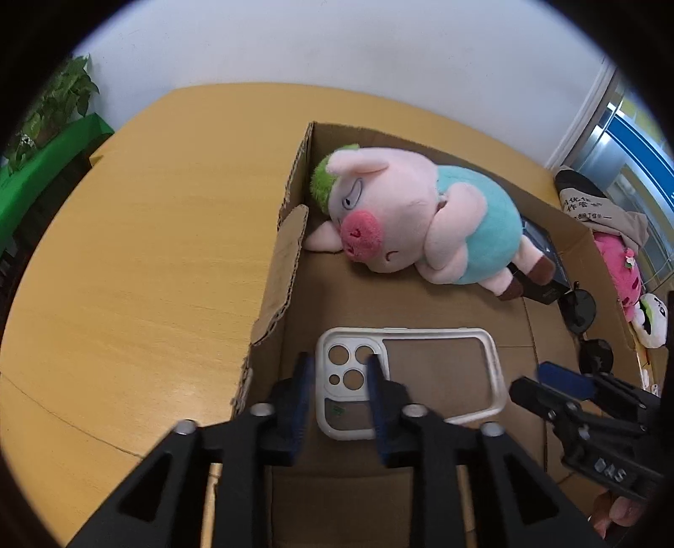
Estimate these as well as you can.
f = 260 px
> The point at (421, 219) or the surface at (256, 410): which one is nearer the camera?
the surface at (256, 410)
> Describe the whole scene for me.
An open cardboard box sits on a light wooden table, holding a few items including a plush toy and a phone case. Black gripper fingers reach in from the bottom, and another black gripper is at the right. Behind the table is a pale wall, with leafy greenery at the left and more soft toys at the right edge.
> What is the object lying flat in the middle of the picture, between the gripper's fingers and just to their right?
It is a phone case with a white frame and round camera cutouts.
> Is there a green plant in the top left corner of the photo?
Yes, there is.
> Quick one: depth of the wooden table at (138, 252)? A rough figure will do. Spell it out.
nineteen centimetres
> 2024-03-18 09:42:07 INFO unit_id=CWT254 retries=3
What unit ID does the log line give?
CWT254
